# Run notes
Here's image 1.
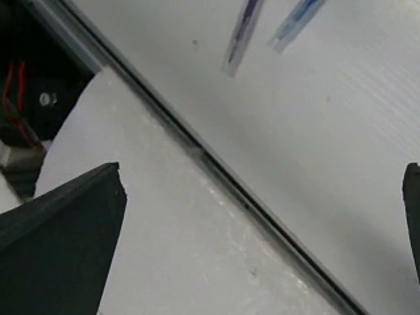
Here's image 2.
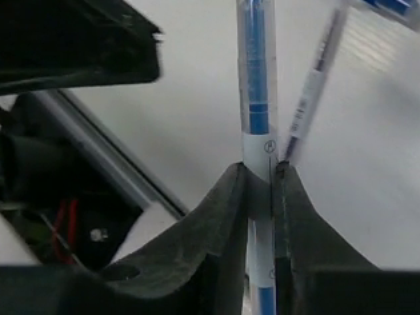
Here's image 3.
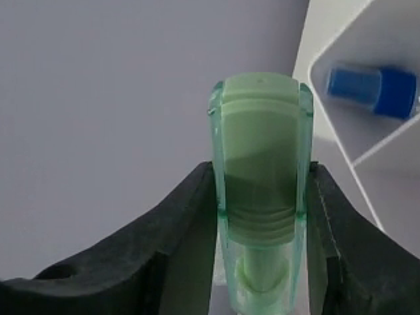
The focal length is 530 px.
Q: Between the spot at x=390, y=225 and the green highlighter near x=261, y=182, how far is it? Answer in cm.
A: 10.8 cm
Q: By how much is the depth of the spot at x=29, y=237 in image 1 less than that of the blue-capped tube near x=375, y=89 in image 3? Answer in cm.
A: 12.5 cm
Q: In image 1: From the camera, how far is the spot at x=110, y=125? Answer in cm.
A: 39.0 cm
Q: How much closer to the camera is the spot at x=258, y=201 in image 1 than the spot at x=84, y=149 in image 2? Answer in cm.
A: 14.7 cm
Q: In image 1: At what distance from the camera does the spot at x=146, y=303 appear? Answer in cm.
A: 37.8 cm
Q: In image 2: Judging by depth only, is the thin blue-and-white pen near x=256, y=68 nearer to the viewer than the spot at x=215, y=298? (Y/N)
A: N
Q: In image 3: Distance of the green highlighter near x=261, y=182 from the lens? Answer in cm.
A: 13.5 cm
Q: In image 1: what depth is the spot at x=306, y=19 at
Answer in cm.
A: 30.1 cm
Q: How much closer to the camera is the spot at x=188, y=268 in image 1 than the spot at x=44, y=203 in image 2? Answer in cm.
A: 10.7 cm
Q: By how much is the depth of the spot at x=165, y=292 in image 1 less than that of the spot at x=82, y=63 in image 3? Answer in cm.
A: 19.0 cm
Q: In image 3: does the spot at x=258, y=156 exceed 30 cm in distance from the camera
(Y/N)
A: N
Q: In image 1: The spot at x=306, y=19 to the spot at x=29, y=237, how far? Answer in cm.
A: 23.8 cm
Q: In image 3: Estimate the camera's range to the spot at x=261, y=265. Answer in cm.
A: 15.0 cm
